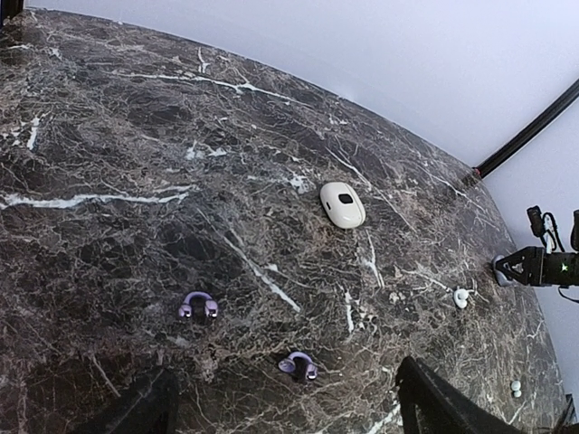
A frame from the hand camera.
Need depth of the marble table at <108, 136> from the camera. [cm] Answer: That's 23.7 cm.
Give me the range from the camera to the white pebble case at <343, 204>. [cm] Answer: Maybe 31.0 cm.
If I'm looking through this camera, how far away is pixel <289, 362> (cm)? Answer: I'd estimate 20.5 cm.
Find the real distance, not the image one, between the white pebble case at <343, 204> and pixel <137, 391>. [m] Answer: Looks like 0.267 m.
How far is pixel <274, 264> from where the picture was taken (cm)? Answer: It's about 25.6 cm away.
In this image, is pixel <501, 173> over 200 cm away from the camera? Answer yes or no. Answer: no
